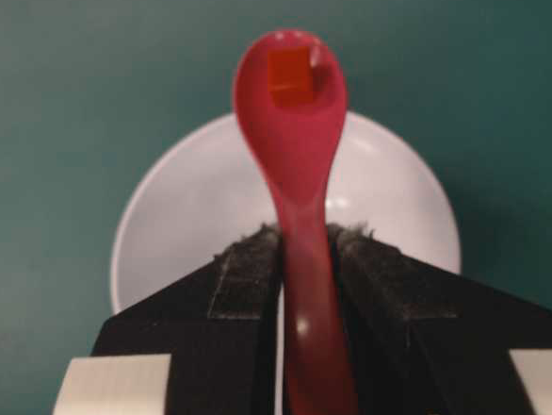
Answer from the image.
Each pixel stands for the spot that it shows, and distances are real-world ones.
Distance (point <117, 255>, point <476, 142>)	8 inches
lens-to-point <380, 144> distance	11 inches
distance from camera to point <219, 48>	15 inches
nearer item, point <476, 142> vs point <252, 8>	point <476, 142>
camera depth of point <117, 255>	11 inches
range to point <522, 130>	13 inches
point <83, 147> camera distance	15 inches
